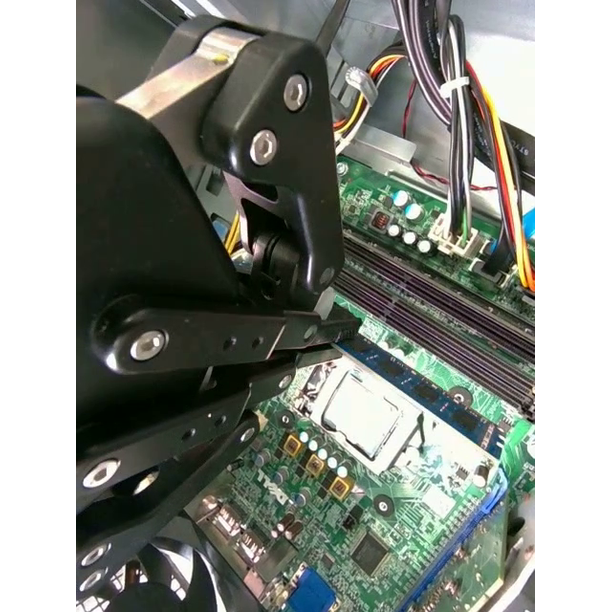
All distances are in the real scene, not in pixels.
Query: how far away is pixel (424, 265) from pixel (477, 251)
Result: Just about 25 millimeters.
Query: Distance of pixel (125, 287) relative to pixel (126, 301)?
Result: roughly 3 millimeters
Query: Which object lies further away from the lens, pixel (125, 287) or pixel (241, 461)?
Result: That would be pixel (241, 461).
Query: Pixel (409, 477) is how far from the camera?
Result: Roughly 199 millimeters from the viewpoint.
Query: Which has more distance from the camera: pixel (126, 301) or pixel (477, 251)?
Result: Probably pixel (477, 251).
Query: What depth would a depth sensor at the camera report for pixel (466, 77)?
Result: Approximately 130 millimeters.
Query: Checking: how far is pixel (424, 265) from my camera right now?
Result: The depth is 185 millimeters.
